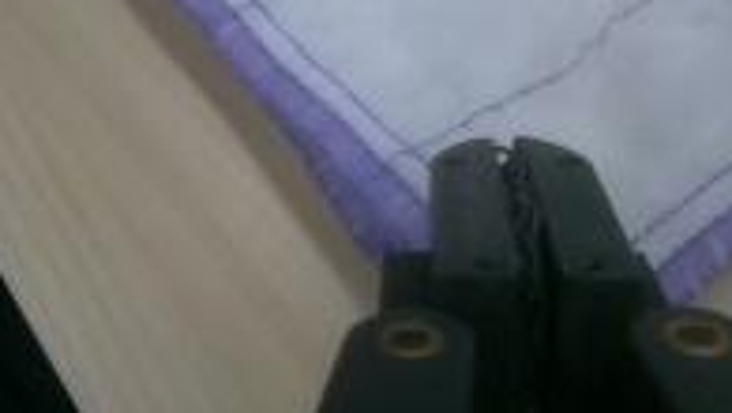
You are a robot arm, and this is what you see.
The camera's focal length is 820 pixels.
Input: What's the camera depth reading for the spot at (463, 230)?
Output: About 84 mm.
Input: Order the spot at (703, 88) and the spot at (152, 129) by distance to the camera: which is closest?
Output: The spot at (703, 88).
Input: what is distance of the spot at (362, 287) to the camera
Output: About 137 mm.
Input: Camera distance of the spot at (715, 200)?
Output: About 125 mm.
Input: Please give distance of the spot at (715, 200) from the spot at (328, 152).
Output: About 62 mm.
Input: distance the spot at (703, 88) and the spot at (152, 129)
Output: About 99 mm.
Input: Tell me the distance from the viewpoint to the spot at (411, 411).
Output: About 62 mm.
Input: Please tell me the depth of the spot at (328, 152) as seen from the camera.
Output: About 132 mm.
